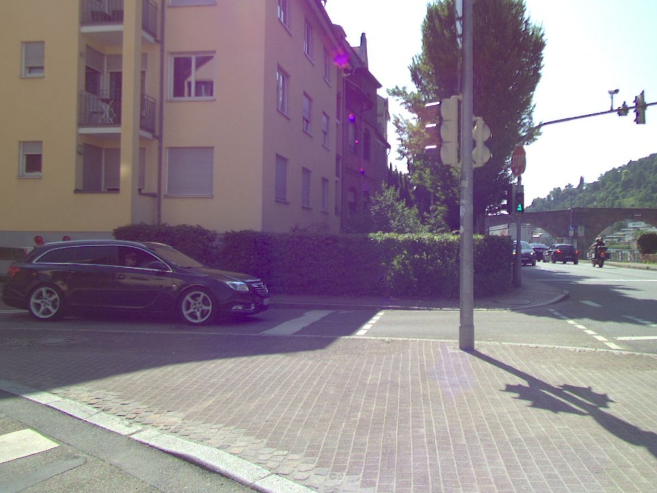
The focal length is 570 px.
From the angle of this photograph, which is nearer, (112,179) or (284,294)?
(284,294)

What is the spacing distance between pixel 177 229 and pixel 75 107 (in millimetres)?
4852

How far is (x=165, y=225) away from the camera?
16143 mm

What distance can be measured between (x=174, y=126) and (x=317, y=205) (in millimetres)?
7868

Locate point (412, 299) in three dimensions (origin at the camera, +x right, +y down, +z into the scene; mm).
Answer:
(2140, 1306, 14201)

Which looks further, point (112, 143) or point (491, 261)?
point (112, 143)

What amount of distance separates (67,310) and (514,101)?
13.9 metres

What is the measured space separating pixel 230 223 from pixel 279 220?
78.3 inches

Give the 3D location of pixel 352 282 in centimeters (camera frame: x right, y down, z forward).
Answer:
(62, 88, 1446)

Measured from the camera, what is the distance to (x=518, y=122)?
1779 centimetres

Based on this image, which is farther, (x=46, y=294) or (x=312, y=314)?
(x=312, y=314)

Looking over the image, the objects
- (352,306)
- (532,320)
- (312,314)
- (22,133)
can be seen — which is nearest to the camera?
(532,320)

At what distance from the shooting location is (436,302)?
14.0 meters

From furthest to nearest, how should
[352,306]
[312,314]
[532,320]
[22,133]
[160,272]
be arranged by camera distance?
[22,133]
[352,306]
[312,314]
[532,320]
[160,272]

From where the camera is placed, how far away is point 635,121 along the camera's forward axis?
1562cm

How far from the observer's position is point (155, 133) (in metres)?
17.1

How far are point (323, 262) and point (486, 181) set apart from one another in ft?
22.7

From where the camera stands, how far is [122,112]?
15.8 meters

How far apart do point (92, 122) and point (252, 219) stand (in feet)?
18.2

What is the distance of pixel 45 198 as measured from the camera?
16.3 meters

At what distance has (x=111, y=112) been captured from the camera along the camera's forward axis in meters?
16.7

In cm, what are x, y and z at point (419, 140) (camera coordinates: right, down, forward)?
(413, -464, 2512)

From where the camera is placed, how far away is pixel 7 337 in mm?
8115
